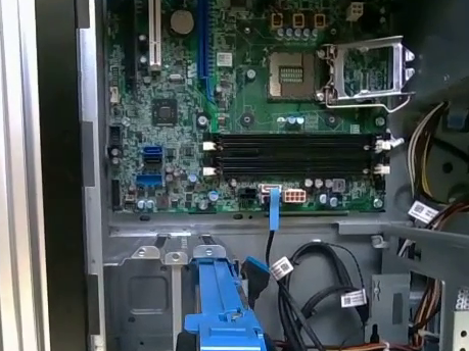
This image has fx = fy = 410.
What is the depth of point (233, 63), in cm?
34.4
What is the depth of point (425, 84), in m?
0.312
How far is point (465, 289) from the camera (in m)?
0.261
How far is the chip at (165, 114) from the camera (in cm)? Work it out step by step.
True size ≈ 2.2 cm
Endpoints: (165, 99), (165, 124)
Size in the image = 124 - 99 = 25 px
Depth = focal length · true size / size in the image = 410 · 2.2 / 25 = 36.1 cm
